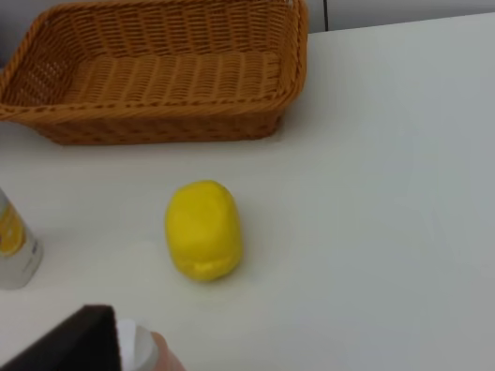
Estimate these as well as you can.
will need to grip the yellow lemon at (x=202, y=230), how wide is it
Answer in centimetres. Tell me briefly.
Side to side, the width of the yellow lemon at (x=202, y=230) is about 5.4 cm.

